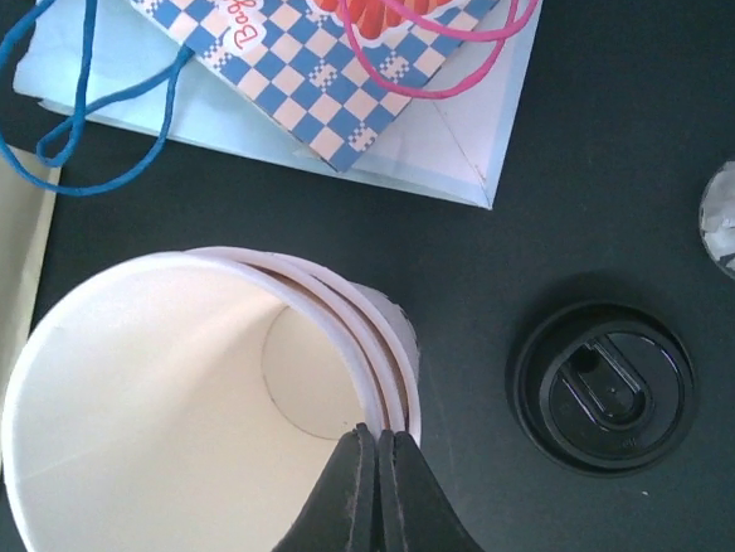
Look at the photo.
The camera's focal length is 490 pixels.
Q1. Compute the depth of the point at (433,143) in camera coordinates. In centimetres, please. Roughly is fine. Digits only.
A1. 25

Q2. More than 6 cm between the camera and the point at (180,316)? Yes or no?
A2. Yes.

Q3. If you stretched a string from the point at (48,461) straight to the point at (454,40), how long would it be in centimetres? Roughly is fine. Digits only.
A3. 22

Q4. Could you estimate how far the point at (48,461) is from the camera in centimetres? Roughly is fine. Digits only.
A4. 11

Q5. Am I right that the point at (454,40) is closer to the camera than the point at (89,125), or not? Yes or no?
A5. Yes.

Q6. What is the distance between the camera and the point at (700,337) in centimetres? Roughly is fine. Digits only.
A6. 26

